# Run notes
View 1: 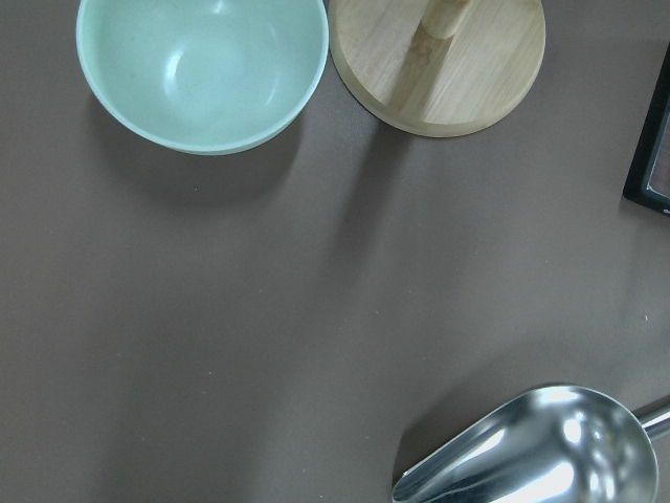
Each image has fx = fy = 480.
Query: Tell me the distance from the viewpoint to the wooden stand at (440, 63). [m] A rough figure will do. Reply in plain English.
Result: The distance between the camera and the wooden stand at (440, 63) comes out to 0.32 meters.
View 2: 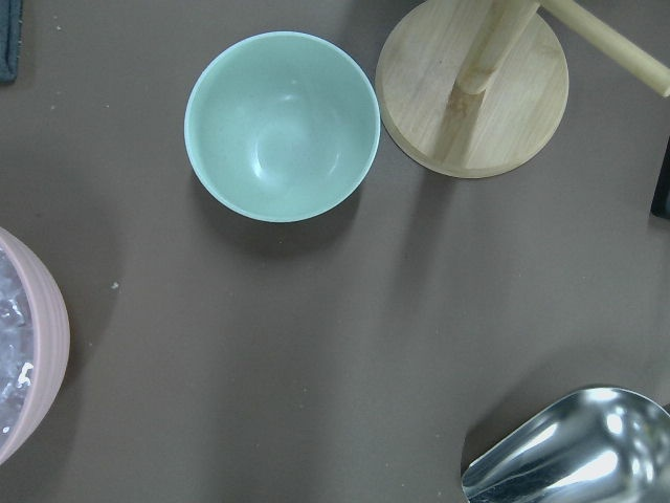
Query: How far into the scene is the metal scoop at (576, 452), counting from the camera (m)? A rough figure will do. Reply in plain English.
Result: The metal scoop at (576, 452) sits 0.34 meters from the camera.
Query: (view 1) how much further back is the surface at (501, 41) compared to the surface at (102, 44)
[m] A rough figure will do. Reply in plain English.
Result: The difference in camera distance, the surface at (501, 41) minus the surface at (102, 44), is 0.06 meters.
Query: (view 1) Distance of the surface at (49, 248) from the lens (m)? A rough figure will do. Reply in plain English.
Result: Measured from the camera, the surface at (49, 248) is 0.30 meters away.
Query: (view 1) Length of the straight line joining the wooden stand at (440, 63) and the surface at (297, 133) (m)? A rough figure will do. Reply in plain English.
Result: The wooden stand at (440, 63) and the surface at (297, 133) sit about 0.11 meters from each other.
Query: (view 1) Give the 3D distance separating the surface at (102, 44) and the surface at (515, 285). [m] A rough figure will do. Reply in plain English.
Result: As the crow flies, the surface at (102, 44) to the surface at (515, 285) is 0.29 meters.
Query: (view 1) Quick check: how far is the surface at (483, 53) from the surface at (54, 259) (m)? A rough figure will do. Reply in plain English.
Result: From the surface at (483, 53) to the surface at (54, 259) it is 0.31 meters.
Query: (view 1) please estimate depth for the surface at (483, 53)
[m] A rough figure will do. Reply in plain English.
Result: The surface at (483, 53) sits 0.33 meters from the camera.
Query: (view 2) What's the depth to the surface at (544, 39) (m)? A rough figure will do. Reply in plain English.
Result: The distance between the camera and the surface at (544, 39) comes out to 0.38 meters.
